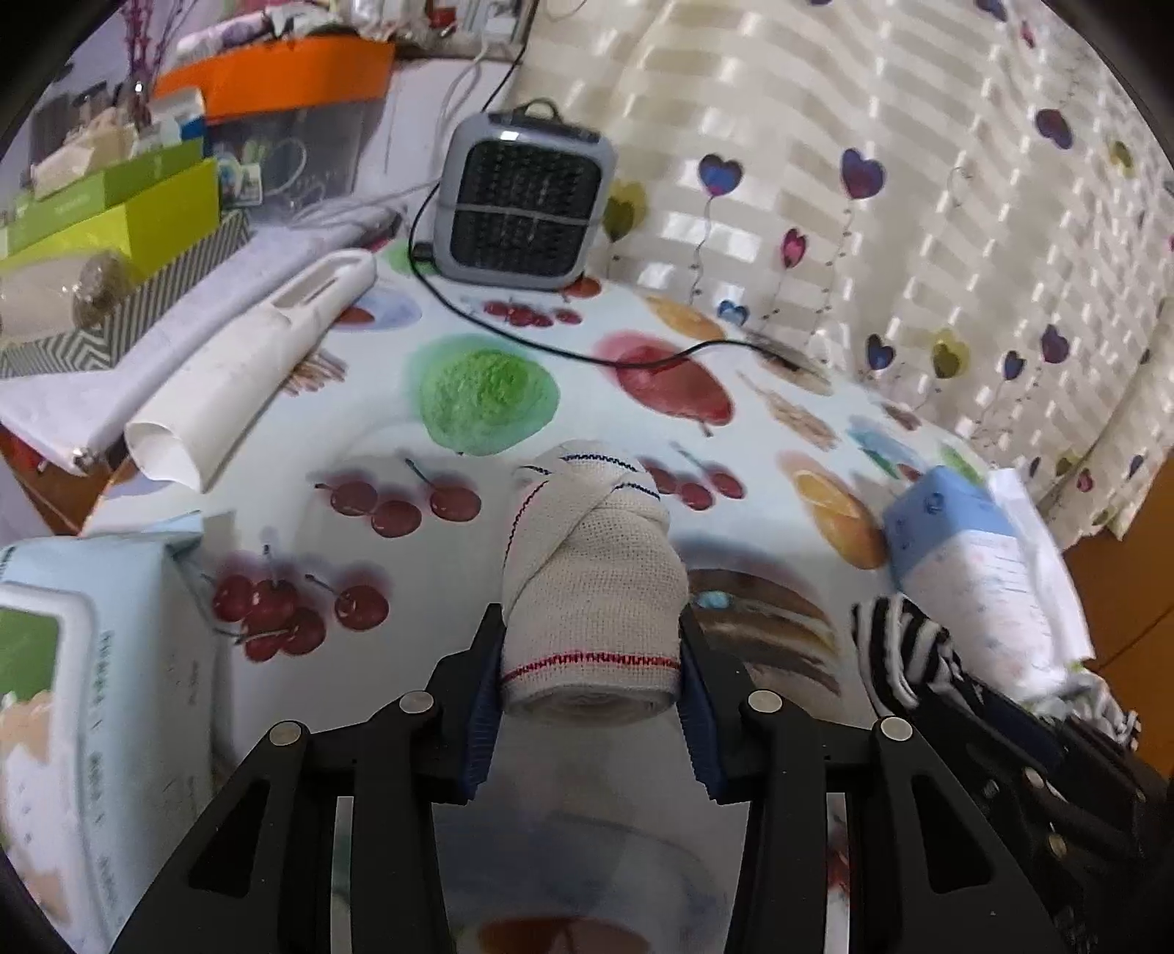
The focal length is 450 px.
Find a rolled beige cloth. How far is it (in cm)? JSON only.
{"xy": [591, 588], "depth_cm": 9.7}
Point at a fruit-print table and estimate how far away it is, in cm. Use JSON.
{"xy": [485, 390], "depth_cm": 22.8}
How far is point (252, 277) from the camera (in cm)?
26.1
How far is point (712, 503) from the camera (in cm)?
21.8
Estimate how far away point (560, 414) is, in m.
0.231
